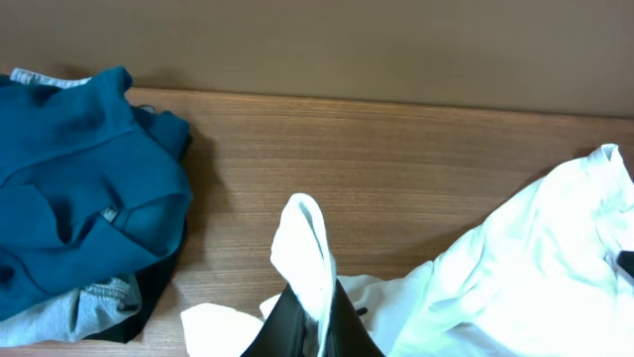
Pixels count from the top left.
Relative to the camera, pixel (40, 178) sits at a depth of 28.2 centimeters.
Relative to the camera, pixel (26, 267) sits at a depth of 26.7 centimeters.
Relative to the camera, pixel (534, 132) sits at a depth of 47.2 centimeters.
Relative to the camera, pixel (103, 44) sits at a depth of 36.9 centimeters.
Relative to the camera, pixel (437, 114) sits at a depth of 47.0 centimeters.
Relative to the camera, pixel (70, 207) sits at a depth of 28.2 centimeters.
